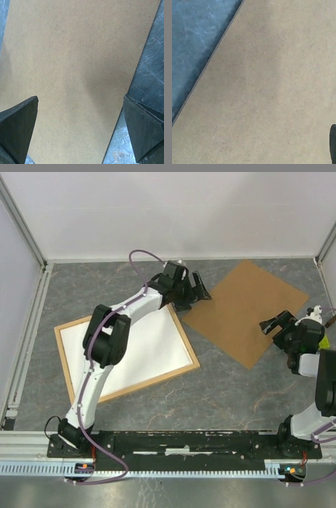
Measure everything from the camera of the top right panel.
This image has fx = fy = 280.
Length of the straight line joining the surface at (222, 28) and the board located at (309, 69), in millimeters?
roughly 93 millimeters

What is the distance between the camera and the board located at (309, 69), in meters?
Looks like 0.23 meters.

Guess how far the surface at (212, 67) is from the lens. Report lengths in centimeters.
Roughly 17 centimeters.

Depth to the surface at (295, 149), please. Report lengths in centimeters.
I'd estimate 24 centimeters.

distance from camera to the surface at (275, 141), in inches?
The depth is 9 inches.

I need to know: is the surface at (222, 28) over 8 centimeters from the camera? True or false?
True

